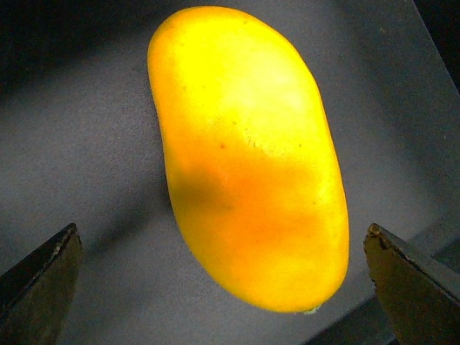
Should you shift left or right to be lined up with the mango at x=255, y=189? Going by the photo, right.
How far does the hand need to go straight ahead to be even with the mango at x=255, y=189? The mango at x=255, y=189: 0.3 in.
